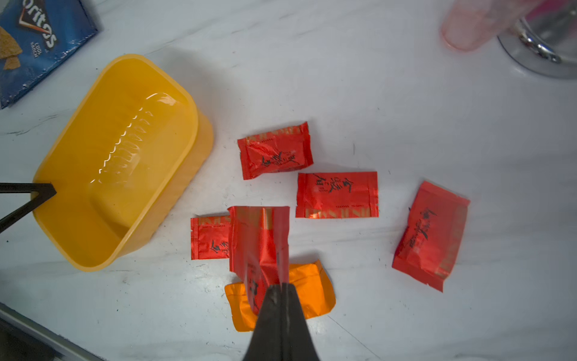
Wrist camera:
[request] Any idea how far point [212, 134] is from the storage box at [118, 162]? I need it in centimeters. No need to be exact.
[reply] 17 centimeters
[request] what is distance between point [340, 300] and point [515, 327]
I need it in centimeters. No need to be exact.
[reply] 19 centimeters
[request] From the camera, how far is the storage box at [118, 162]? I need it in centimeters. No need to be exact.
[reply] 31 centimeters
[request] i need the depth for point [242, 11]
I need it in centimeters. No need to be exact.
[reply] 32 centimeters
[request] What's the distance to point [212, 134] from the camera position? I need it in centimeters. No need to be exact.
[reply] 28 centimeters
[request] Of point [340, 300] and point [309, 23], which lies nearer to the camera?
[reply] Point [340, 300]
